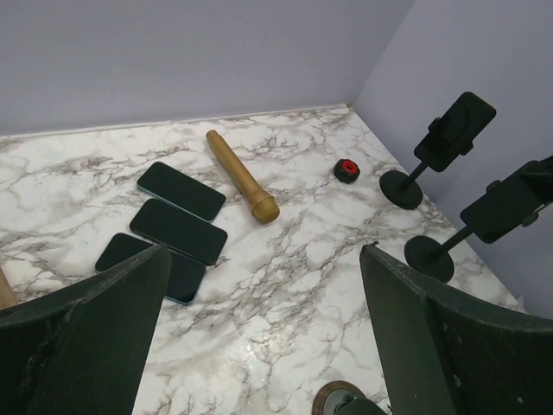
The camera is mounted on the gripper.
[request] Find the depth of the point at (102, 242). (in inches) Digits only.
[reply] 19.8
[request] Find the depth of the point at (430, 175). (in inches) Digits only.
[reply] 34.4
[request] Find the depth of the point at (174, 275). (in inches) Digits only.
[reply] 19.7
[request] Find the depth of the point at (41, 289). (in inches) Digits only.
[reply] 17.2
[request] Find the depth of the point at (97, 356). (in inches) Digits only.
[reply] 3.6
[request] Find the depth of the point at (283, 131). (in inches) Digits only.
[reply] 31.9
[request] Let me know the depth of the point at (106, 64). (in inches) Digits only.
[reply] 21.7
